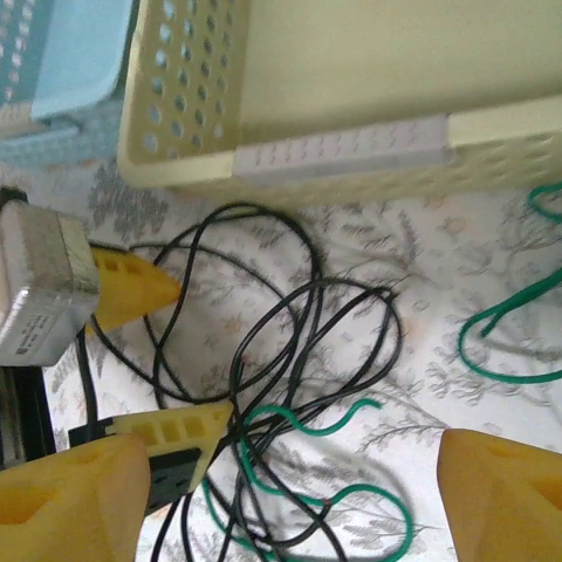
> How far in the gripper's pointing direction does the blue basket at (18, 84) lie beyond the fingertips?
Close to 13.5 inches.
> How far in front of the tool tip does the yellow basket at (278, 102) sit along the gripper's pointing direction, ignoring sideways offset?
8.7 inches or so.
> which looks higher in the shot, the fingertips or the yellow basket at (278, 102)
In the shot, the yellow basket at (278, 102) appears higher than the fingertips.
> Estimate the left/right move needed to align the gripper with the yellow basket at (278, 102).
Something like 0.2 inches left.
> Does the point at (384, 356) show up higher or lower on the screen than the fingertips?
The point at (384, 356) is higher in the frame.
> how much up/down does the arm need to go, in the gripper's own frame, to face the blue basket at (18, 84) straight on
About 2.4 inches up.
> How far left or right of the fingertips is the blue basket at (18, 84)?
Just about 8.8 inches left.
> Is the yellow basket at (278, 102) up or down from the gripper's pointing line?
It's up in the gripper's frame.
